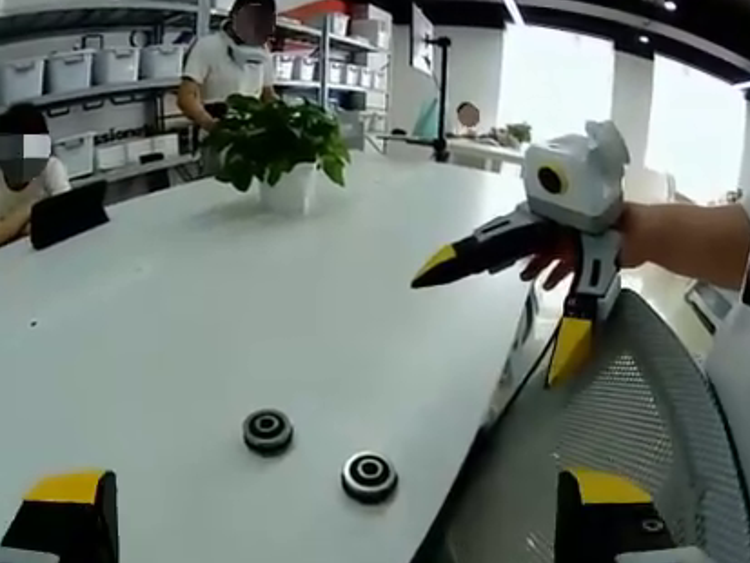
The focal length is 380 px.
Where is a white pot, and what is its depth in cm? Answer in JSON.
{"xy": [293, 195], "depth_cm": 91.5}
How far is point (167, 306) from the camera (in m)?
0.522
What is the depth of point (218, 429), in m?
0.329
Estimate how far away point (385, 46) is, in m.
4.026
